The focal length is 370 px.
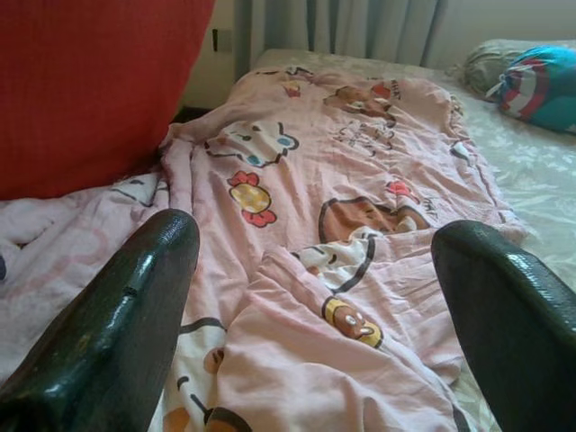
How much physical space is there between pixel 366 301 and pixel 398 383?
0.416 ft

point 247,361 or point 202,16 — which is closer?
point 247,361

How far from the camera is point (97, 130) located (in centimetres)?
49.6

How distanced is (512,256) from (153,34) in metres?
0.531

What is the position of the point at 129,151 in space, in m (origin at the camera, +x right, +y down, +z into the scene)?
(-0.273, -0.111, 0.618)

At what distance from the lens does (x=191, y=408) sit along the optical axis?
0.344 meters

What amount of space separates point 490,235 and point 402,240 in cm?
47.9

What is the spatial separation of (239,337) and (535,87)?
1.051m

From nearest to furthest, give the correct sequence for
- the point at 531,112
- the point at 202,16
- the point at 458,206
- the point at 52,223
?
the point at 52,223 < the point at 202,16 < the point at 458,206 < the point at 531,112

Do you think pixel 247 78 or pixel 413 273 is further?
pixel 247 78

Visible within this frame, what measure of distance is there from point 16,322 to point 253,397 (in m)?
0.223

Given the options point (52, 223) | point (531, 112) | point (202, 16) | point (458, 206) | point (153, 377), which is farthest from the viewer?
point (531, 112)

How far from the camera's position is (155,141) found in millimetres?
697

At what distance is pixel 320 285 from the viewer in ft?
1.427

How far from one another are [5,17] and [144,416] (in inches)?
14.23

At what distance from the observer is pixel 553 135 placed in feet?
3.235

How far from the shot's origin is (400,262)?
514 millimetres

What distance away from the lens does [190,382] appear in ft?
1.180

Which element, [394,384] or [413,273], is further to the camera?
[413,273]

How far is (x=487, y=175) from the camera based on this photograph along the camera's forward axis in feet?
2.484

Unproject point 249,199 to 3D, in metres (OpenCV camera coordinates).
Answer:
(-0.065, -0.029, 0.610)

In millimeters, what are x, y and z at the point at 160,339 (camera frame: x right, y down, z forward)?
(-27, 26, 75)

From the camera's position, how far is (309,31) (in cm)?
137.5
